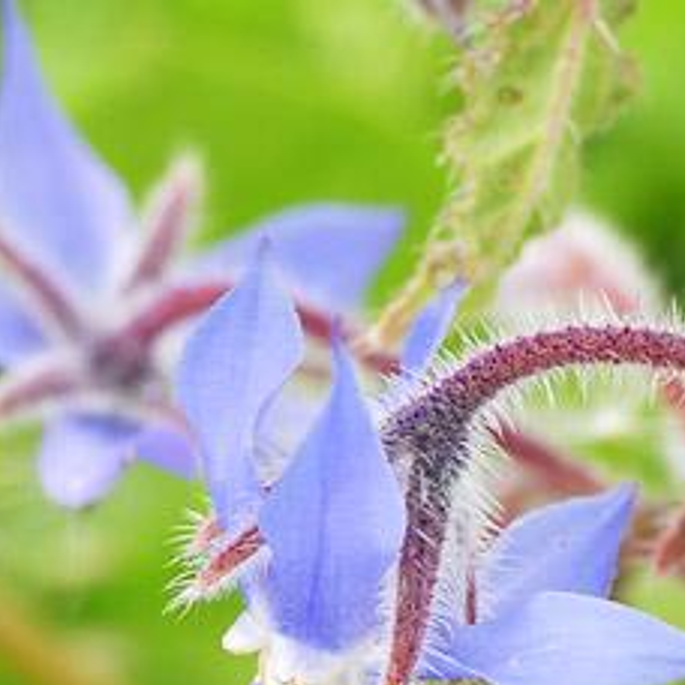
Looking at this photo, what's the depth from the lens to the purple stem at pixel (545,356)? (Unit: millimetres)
120 mm.

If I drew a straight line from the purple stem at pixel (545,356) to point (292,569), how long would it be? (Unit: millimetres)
15 mm.

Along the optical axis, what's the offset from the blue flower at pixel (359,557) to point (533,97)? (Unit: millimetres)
20 mm.

